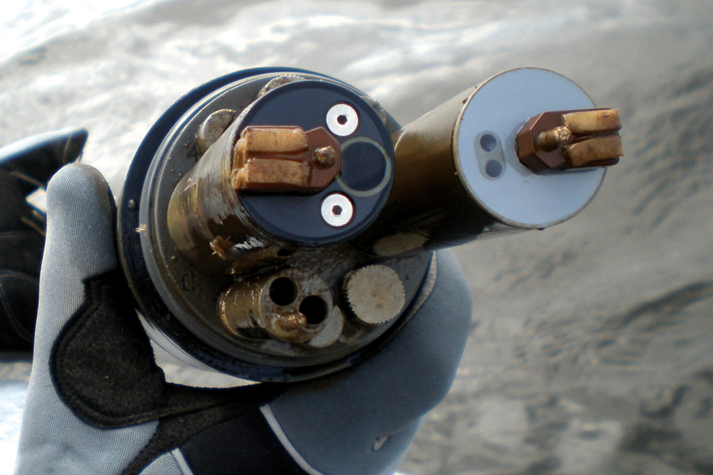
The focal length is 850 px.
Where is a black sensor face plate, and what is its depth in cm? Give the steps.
Pixel: (199, 292)
Opposite edges: (166, 111), (289, 381)
Apparent size = √((289 - 166)² + (381 - 111)²) = 297 px
Physical size ≈ 8.4 cm
Depth = focal length × physical size / apparent size = 850 × 8.4 / 297 = 24.0 cm
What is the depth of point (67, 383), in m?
0.250
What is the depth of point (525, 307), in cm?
44.1
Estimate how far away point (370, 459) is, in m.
0.267
